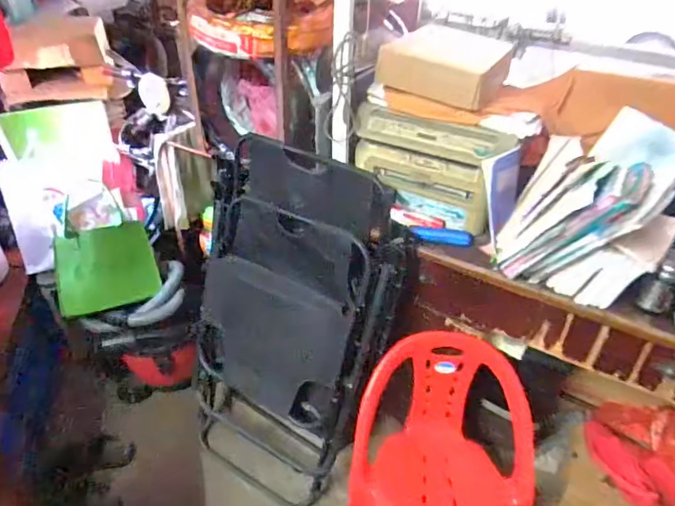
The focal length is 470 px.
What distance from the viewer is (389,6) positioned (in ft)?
5.803

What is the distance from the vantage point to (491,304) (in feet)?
4.226

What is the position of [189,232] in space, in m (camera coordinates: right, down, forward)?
(-0.578, -0.081, 1.848)

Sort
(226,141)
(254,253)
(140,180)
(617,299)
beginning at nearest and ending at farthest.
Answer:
1. (617,299)
2. (254,253)
3. (226,141)
4. (140,180)

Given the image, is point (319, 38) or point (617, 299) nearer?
point (617, 299)

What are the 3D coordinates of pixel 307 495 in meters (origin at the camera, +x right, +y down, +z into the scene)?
(-0.095, 0.755, 1.469)

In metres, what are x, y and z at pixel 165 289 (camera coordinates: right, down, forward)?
(-0.594, 0.124, 1.628)

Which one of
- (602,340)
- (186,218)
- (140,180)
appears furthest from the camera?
(140,180)

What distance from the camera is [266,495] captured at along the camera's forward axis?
1.463m

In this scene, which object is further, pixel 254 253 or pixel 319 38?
pixel 254 253

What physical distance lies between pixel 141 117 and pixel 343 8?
117.2 centimetres

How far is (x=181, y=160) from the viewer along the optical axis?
178.3 centimetres

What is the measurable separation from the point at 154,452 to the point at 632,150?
5.831ft

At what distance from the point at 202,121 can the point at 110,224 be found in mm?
456

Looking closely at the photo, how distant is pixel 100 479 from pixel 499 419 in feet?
4.251

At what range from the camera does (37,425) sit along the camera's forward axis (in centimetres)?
149.2

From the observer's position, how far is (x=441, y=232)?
1230 mm

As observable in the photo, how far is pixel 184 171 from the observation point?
1785mm

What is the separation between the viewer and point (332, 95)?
1.233 meters

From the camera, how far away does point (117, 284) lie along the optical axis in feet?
5.259

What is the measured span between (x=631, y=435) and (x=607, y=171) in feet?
3.409

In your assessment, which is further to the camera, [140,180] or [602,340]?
[140,180]

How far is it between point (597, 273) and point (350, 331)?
0.604 meters
